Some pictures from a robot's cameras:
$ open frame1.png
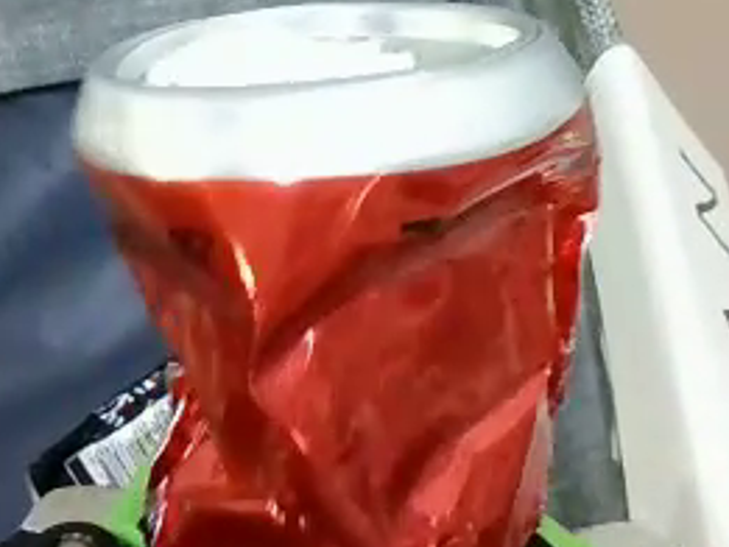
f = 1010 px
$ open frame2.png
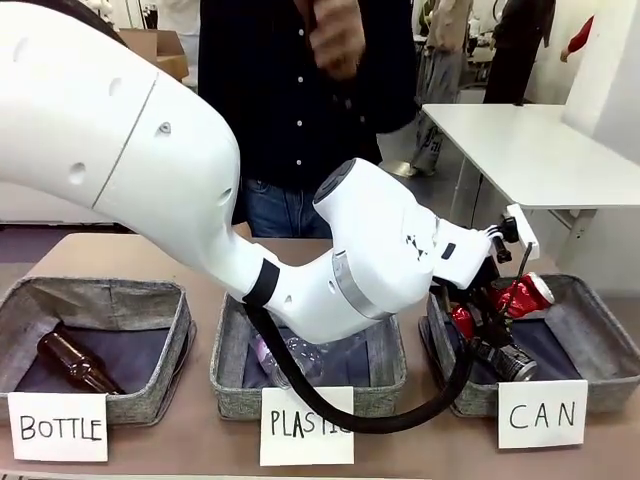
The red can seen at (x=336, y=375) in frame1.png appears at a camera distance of 103 millimeters.
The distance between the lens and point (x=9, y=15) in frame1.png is 325 millimeters.
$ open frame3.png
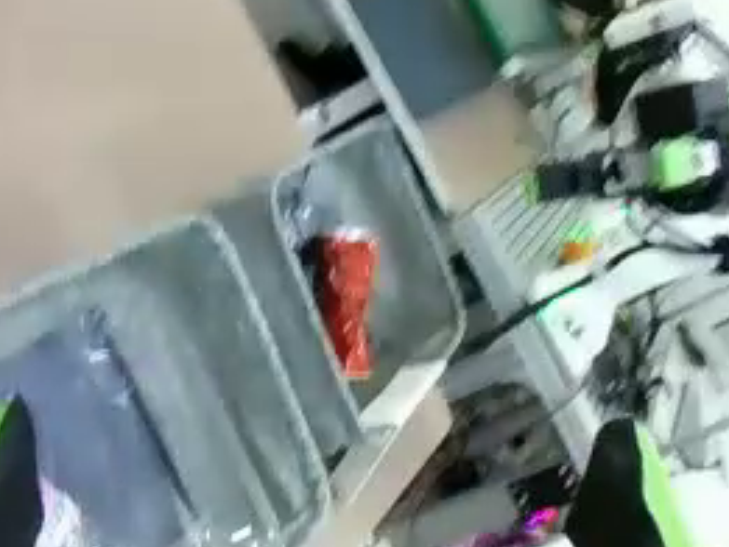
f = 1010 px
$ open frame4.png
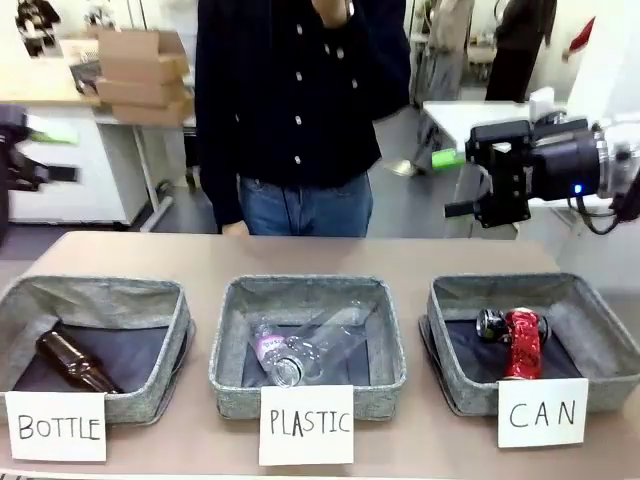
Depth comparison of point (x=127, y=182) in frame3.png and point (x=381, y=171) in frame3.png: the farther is point (x=381, y=171) in frame3.png.
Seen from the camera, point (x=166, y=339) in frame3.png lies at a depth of 655 millimeters.
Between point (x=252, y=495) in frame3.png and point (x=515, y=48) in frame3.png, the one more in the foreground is point (x=252, y=495) in frame3.png.
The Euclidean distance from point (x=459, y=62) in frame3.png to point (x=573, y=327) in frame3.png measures 660 millimeters.
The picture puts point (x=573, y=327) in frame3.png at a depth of 2188 millimeters.
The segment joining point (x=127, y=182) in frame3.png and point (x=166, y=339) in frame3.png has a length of 169 millimeters.
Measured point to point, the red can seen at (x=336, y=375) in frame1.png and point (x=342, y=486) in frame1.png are 12 millimeters apart.
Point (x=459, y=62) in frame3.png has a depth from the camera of 1885 millimeters.
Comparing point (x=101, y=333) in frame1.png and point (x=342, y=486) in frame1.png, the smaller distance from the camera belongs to point (x=342, y=486) in frame1.png.
